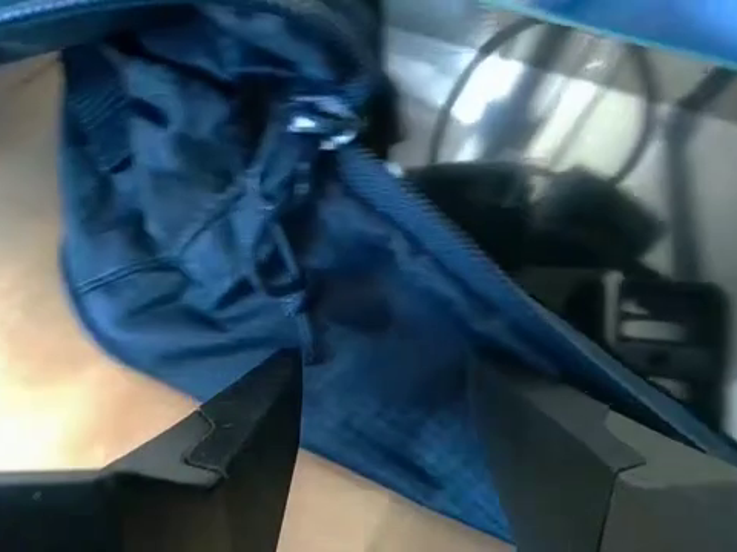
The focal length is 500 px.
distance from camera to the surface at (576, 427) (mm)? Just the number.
70
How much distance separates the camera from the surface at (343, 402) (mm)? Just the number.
129
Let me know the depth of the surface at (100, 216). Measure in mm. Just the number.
143
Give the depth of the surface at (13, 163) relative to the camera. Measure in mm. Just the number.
176
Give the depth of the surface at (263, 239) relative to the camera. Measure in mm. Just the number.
133
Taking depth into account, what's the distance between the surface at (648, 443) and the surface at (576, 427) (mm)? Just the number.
9
